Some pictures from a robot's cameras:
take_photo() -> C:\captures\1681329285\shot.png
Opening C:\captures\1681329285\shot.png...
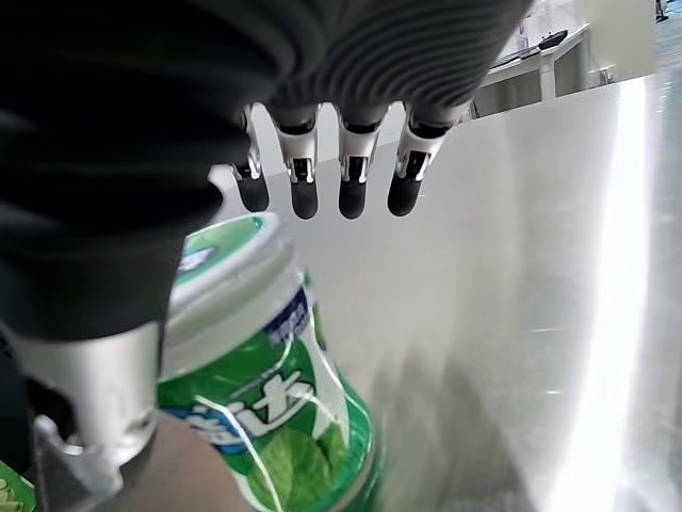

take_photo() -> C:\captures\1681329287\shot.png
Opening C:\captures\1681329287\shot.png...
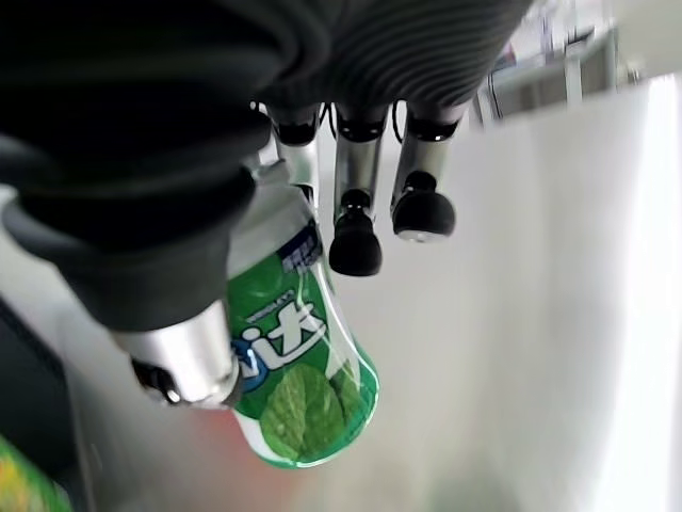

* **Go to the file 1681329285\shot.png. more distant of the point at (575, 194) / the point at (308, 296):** the point at (575, 194)
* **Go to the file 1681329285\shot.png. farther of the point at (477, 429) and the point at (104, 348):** the point at (477, 429)
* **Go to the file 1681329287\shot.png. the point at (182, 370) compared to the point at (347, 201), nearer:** the point at (182, 370)
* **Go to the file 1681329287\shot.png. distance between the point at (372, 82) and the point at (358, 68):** 0.007 m
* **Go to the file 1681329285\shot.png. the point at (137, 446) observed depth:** 0.070 m
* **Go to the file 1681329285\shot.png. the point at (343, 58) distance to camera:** 0.066 m
